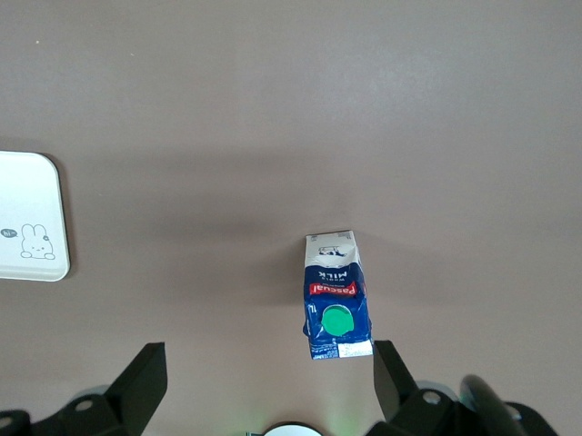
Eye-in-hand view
(1) Can the hand, opened 63 mm, get around the green cap? (Y/N)
Solution: Y
